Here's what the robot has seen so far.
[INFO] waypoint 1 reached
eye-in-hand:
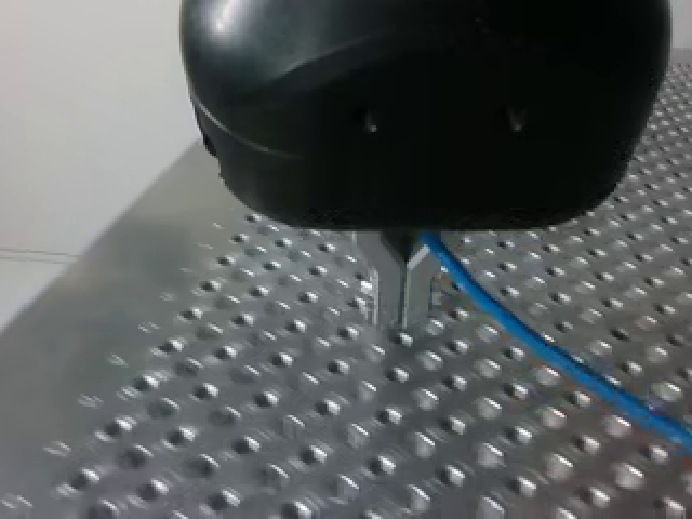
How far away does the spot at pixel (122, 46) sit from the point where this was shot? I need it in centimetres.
120.4 centimetres.
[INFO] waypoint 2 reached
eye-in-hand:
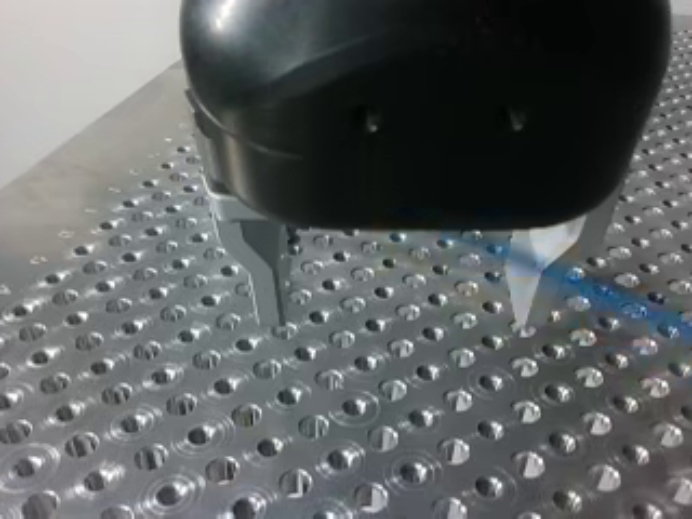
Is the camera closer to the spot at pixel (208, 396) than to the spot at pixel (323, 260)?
yes
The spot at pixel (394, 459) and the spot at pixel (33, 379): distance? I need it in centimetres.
Looks like 11.3 centimetres.
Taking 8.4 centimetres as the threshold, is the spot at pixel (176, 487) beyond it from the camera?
yes
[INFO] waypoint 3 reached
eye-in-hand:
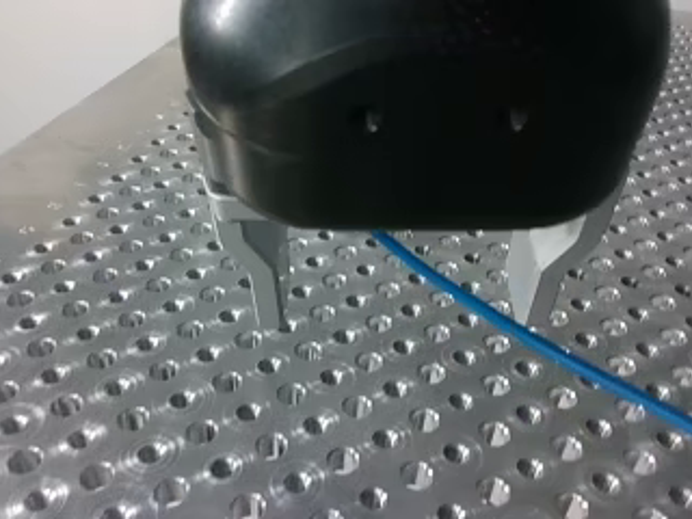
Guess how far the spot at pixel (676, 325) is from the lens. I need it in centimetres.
The depth is 23.3 centimetres.
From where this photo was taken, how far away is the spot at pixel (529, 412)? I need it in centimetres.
I'd estimate 19.7 centimetres.
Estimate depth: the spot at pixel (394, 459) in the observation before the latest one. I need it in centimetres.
17.9 centimetres from the camera.
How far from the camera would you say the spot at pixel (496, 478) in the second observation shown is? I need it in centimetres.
Roughly 17.5 centimetres from the viewpoint.
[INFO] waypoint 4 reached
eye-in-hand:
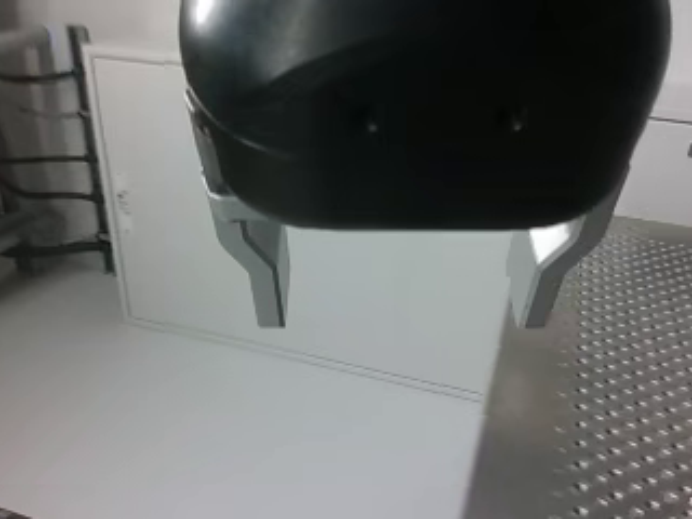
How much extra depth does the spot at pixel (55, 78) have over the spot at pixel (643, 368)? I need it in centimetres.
Approximately 121.1 centimetres.
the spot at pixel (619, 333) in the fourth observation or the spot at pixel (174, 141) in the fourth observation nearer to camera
That would be the spot at pixel (619, 333) in the fourth observation.
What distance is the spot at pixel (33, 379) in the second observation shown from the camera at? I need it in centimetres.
I'd estimate 20.2 centimetres.
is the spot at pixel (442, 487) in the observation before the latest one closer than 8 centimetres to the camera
no
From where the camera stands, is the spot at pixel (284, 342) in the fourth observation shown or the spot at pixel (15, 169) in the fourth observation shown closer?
The spot at pixel (284, 342) in the fourth observation shown is closest.
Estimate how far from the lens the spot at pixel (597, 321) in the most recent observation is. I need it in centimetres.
The spot at pixel (597, 321) in the most recent observation sits about 56.7 centimetres away.
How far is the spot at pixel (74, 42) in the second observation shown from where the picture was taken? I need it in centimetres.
The camera is 126.4 centimetres from the spot at pixel (74, 42) in the second observation shown.
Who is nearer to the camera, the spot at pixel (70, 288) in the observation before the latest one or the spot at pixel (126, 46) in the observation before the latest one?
The spot at pixel (70, 288) in the observation before the latest one, I think.
